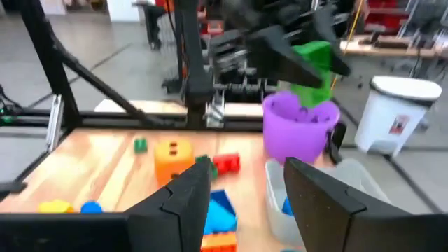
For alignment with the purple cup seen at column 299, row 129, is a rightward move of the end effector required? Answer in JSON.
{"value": true}
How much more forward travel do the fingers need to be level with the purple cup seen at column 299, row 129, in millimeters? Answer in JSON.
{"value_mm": 354}
